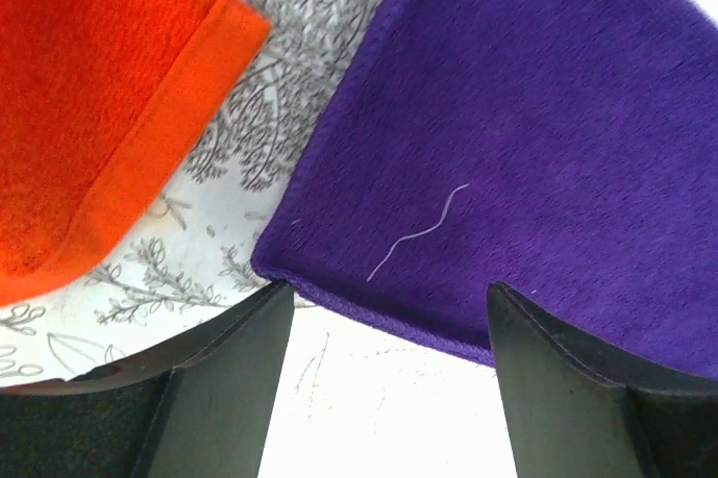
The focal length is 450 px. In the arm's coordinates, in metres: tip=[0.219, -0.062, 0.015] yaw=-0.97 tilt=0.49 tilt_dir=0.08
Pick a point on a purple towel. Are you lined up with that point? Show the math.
Purple towel: at (559, 93)
Going straight down, the gripper lands at: (382, 276)
Error right in the image ≈ 0.058 m
Error up in the image ≈ 0.061 m
Image right, in the arm's axes = (cos(yaw), sin(yaw)) = (cos(-0.97), sin(-0.97)) = (0.565, -0.825)
Image up, in the arm's axes = (-sin(yaw), cos(yaw)) = (0.825, 0.565)
Move = error right * image right + error up * image up = 0.058 * (0.565, -0.825) + 0.061 * (0.825, 0.565) = (0.083, -0.013) m
Target = tip + move = (0.219, -0.062) + (0.083, -0.013) = (0.302, -0.075) m
Distance to move = sqrt(0.083^2 + (-0.013)^2) = 0.084 m
Lined up (within 0.02 m)? 0.084 >= 0.02, so no
